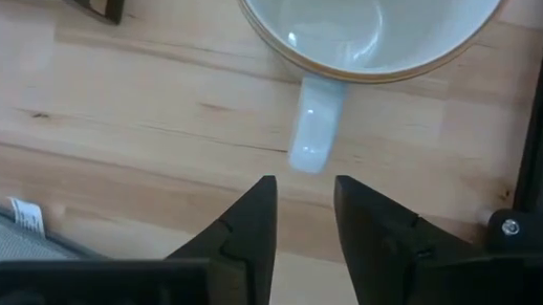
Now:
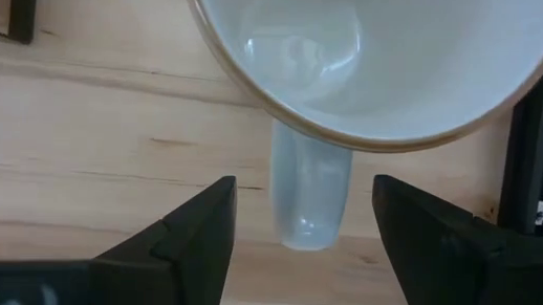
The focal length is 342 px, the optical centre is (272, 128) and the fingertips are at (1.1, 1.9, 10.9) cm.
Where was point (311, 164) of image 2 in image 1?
[308, 103]
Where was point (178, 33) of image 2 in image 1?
[230, 18]
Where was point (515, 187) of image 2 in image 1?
[531, 171]
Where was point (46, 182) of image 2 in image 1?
[117, 132]
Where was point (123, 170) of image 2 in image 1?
[176, 127]
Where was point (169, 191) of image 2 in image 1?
[209, 147]
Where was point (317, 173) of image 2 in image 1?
[312, 112]
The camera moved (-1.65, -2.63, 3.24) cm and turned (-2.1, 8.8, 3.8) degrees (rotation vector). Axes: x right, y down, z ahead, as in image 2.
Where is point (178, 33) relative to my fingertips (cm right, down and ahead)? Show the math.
Same point in image 1: (230, 18)
Lens distortion: small
Without the rotation = (230, 18) rotated by (2.1, -8.8, -3.8) degrees = (166, 5)
Disparity in y = 5 - 33 = -28 px
Pixels from centre = 5 - 128 = -123 px
Depth = (focal length * move down - pixels from centre * move ahead) / disparity = (342 * (-2.63) - (-123) * 3.24) / (-28) = (-899.46 - (-398.52)) / (-28) = -500.94 / (-28) = 17.9 cm
Right of the camera = (x - centre x) * depth / focal length = (178 - 272) * 17.9 / 342 = -4.9 cm
Down from the camera = (y - centre y) * depth / focal length = (33 - 128) * 17.9 / 342 = -5.0 cm
From the fingertips = (right, down, depth) - fingertips = (-4.9, -5.0, 17.9) - (1.1, 1.9, 10.9) = (-6.0, -6.9, 7.0) cm
If I closed now, would that point be between the fingertips? no
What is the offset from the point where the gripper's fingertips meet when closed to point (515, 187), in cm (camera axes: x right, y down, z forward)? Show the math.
Same point in image 1: (531, 171)
Lens distortion: small
Without the rotation = (531, 171) rotated by (2.1, -8.8, -3.8) degrees = (457, 141)
Disparity in x = 457 - 515 = -58 px
Pixels from centre = 457 - 272 = 185 px
Depth = (focal length * move right - pixels from centre * move ahead) / disparity = (342 * (-1.65) - 185 * 3.24) / (-58) = (-564.3 - 599.4) / (-58) = -1163.7 / (-58) = 20.1 cm
Right of the camera ~ 14.5 cm
Down from the camera ~ 3.5 cm
From the fingertips = (right, down, depth) - fingertips = (14.5, 3.5, 20.1) - (1.1, 1.9, 10.9) = (13.4, 1.6, 9.2) cm
If I closed now, would that point be between the fingertips? no
